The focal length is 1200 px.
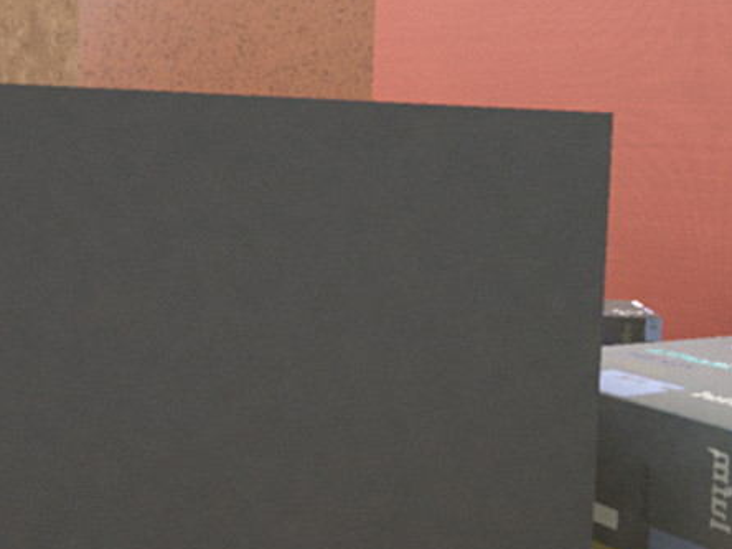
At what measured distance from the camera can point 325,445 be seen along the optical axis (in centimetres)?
32.6

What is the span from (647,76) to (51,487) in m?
0.515

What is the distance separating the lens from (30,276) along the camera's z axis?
0.974ft

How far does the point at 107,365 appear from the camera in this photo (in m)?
0.305

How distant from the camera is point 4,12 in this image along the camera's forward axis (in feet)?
3.829

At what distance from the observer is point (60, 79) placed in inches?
49.20

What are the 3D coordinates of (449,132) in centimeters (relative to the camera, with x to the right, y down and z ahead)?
(2.3, -3.9, 32.7)

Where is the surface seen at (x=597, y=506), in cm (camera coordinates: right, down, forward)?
(9.4, 9.5, 49.0)

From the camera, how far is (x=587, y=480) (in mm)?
353

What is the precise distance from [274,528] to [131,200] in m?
0.096

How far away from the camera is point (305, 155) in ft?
1.034

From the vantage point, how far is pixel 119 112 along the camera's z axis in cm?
29.9

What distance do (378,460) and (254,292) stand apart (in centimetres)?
5.9

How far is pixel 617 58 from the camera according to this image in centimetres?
73.3

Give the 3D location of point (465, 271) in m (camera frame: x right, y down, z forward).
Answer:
(0.028, -0.001, 0.333)

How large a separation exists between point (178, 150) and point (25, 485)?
0.304 ft
